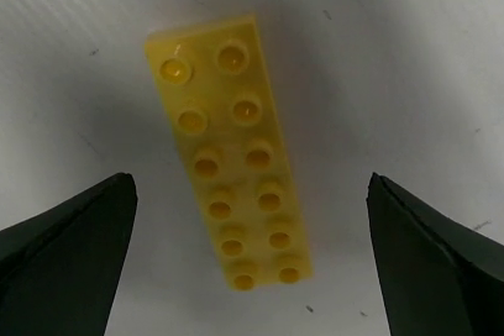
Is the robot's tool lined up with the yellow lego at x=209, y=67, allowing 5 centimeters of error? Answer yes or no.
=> Yes.
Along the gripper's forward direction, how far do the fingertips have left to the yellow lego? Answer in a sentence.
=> Along the tool axis, the yellow lego sits beyond the tool tip by 1.7 centimeters.
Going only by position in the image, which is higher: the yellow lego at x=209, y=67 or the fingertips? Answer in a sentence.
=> The yellow lego at x=209, y=67 is higher in the image.
